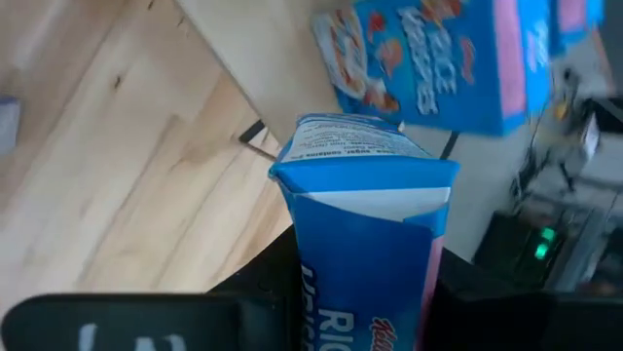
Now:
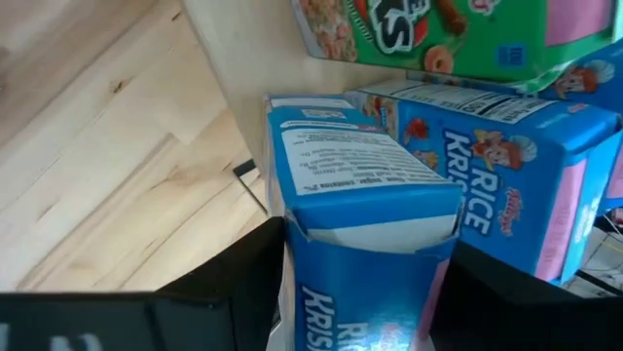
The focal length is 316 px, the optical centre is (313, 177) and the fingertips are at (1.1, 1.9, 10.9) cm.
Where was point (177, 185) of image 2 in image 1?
[193, 163]
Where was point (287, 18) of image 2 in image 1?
out of view
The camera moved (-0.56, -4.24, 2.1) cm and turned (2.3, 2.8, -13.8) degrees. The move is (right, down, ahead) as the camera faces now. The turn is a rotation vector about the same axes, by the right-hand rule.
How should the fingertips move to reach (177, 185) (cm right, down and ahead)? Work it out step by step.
In image 1: (193, 163)
Lens distortion: small
Without the rotation = (193, 163) rotated by (-2.3, -2.8, 13.8) degrees = (181, 145)
Parallax in y = 145 − 185 = -40 px
Pixels from centre = 145 − 177 = -32 px
Depth = (focal length × move down − pixels from centre × move ahead) ÷ parallax = (316 × (-4.24) − (-32) × 2.1) ÷ (-40) = (-1339.84 − (-67.2)) ÷ (-40) = -1272.64 ÷ (-40) = 31.8 cm
Right of the camera = (x − centre x) × depth ÷ focal length = (177 − 313) × 31.8 ÷ 316 = -13.7 cm
Down from the camera = (y − centre y) × depth ÷ focal length = (185 − 177) × 31.8 ÷ 316 = 0.8 cm
Offset = (right, down, depth) − fingertips = (-13.7, 0.8, 31.8) − (1.1, 1.9, 10.9) = (-14.8, -1.1, 20.9) cm
If I closed now, would that point be between the fingertips? no
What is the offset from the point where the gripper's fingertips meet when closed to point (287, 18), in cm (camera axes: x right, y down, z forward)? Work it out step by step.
In image 1: out of view, so can't triangulate
Depth ≈ 16.5 cm
Right of the camera = (x − centre x) × depth ÷ focal length = (287 − 313) × 16.5 ÷ 316 = -1.4 cm
Down from the camera = (y − centre y) × depth ÷ focal length = (18 − 177) × 16.5 ÷ 316 = -8.3 cm
Offset = (right, down, depth) − fingertips = (-1.4, -8.3, 16.5) − (1.1, 1.9, 10.9) = (-2.5, -10.2, 5.6) cm
If I closed now, would that point be between the fingertips? no
